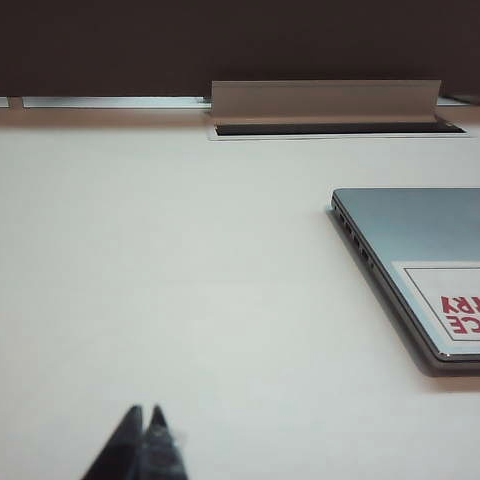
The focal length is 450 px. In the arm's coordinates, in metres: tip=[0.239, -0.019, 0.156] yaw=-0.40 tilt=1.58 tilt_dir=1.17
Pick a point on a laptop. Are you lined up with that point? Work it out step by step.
Laptop: at (422, 230)
Going straight down, the gripper lands: below the picture
Error right in the picture ~ 0.207 m
Error up in the picture ~ 0.288 m
Picture right, in the arm's axes = (cos(yaw), sin(yaw)) = (cos(-0.40), sin(-0.40)) = (0.921, -0.389)
Picture up, in the arm's axes = (-sin(yaw), cos(yaw)) = (0.389, 0.921)
Move = error right * picture right + error up * picture up = 0.207 * (0.921, -0.389) + 0.288 * (0.389, 0.921) = (0.303, 0.185) m
New position = tip + move = (0.239, -0.019) + (0.303, 0.185) = (0.542, 0.166) m
Distance to move = sqrt(0.303**2 + 0.185**2) = 0.355 m
Lined up (within 0.02 m)? 0.355 >= 0.02, so no
